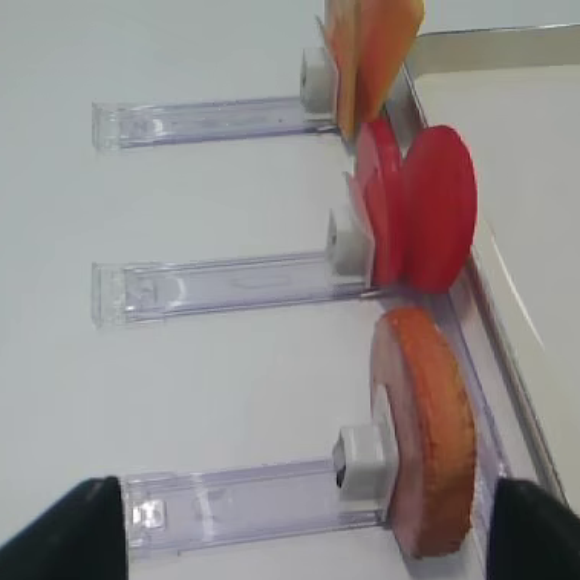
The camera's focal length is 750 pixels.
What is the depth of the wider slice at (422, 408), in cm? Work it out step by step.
Physical span ≈ 9.1 cm
Edge pixels: (409, 308), (443, 554)
Apparent span = √((443 - 409)² + (554 - 308)²) = 248 px
Depth = focal length × physical span / apparent span = 750 × 9.1 / 248 = 27.5 cm
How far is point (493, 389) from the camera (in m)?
0.366
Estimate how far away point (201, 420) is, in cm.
35.6
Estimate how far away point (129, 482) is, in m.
0.335
